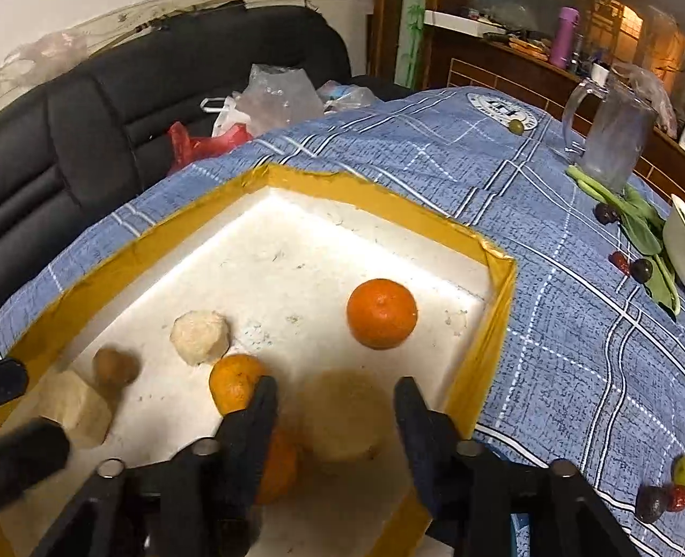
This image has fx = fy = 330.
Out of the surface at x=378, y=121 and the surface at x=121, y=191, the one further from the camera is the surface at x=121, y=191.
Seen from the camera, the surface at x=373, y=54 lies at a depth of 122.5 cm.
The depth at the surface at x=310, y=341 is 17.2 cm.
Relative to the camera, the surface at x=524, y=416 sits at a depth of 14.8 cm.
A string stretched from the surface at x=534, y=463 to the surface at x=310, y=341 would measure 13.9 cm.
